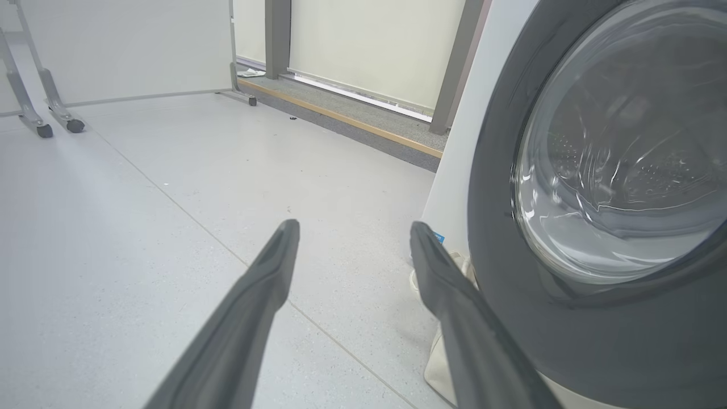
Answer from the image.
Point to the wood-edged ledge.
(x=341, y=117)
